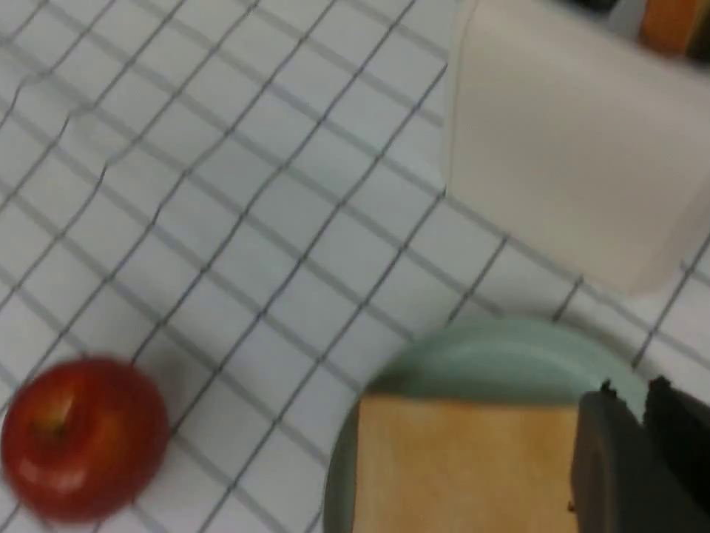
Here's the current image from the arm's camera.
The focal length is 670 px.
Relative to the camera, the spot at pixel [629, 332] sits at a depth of 371 millimetres.
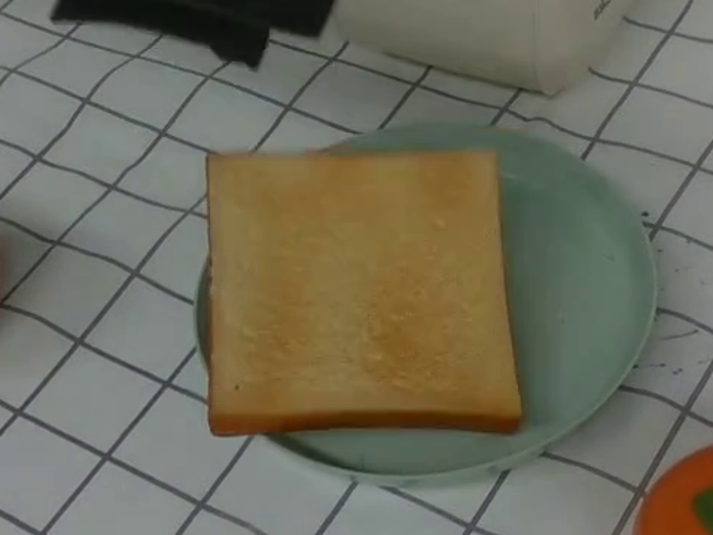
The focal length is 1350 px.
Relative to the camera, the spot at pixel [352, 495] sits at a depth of 506 millimetres.
